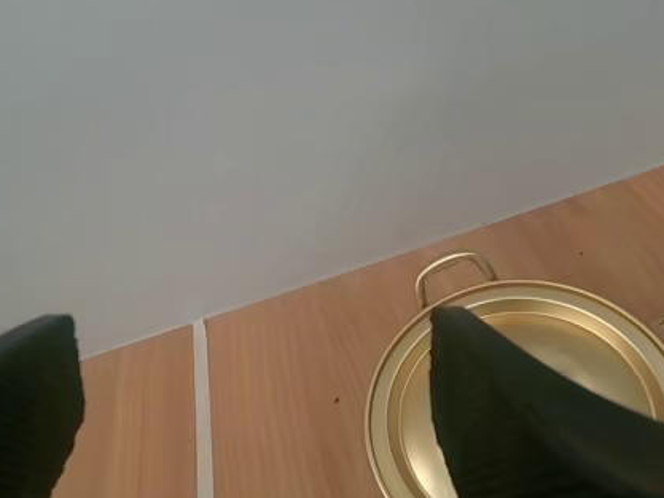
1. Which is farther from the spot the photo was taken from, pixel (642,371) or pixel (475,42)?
pixel (475,42)
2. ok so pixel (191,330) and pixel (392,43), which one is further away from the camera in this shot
pixel (191,330)
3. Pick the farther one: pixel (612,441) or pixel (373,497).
pixel (373,497)
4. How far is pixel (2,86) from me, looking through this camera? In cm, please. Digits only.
36.2
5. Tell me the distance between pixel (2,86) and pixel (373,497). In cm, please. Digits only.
34.1
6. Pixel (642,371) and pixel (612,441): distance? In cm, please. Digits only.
30.0
